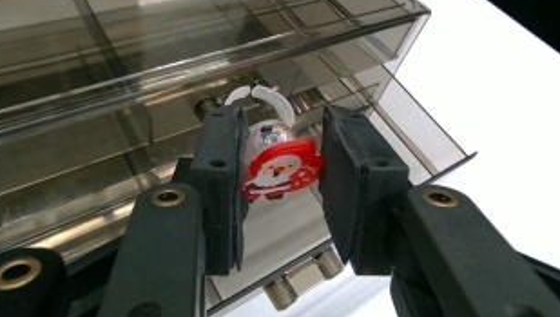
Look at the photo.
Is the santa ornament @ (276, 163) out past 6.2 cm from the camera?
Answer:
yep
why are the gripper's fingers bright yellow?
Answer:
they're not, they're black
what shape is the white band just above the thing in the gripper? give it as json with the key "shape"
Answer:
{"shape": "open ring"}
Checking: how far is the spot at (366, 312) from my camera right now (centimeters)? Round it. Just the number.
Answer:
21
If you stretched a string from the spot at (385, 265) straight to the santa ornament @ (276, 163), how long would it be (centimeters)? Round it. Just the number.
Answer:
3
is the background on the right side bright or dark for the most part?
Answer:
mostly bright white
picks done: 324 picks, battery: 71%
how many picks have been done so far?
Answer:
324 picks
